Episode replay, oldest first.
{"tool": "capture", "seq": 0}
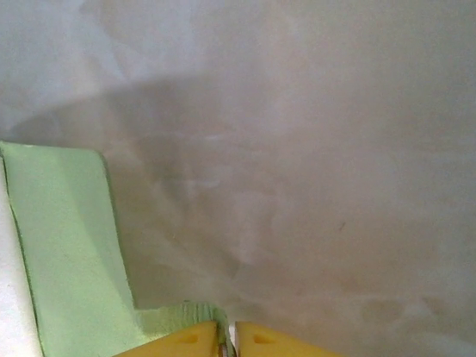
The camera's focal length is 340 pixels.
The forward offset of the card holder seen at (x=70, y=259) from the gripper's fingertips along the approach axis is 4.0 centimeters.
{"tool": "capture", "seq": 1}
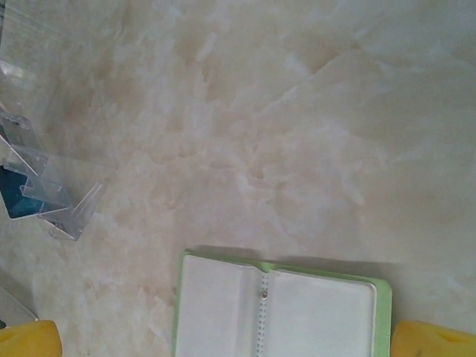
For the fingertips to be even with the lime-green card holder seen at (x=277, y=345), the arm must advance 8.2 centimeters.
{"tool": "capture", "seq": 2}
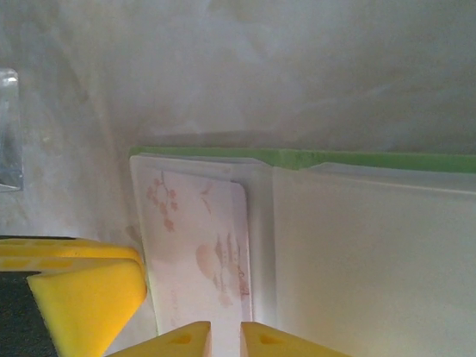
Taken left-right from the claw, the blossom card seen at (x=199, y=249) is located 0.9 centimeters to the left.
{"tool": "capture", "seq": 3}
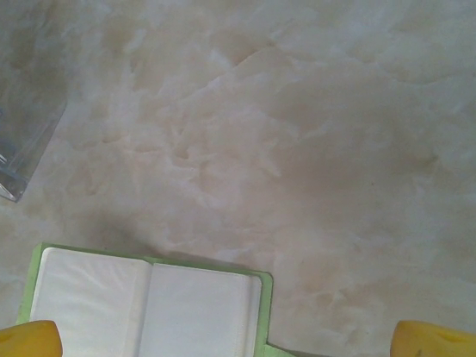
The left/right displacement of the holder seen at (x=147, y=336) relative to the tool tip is 5.0 centimeters to the left.
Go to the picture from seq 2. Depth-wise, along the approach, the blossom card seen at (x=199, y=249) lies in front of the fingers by 3.3 centimeters.
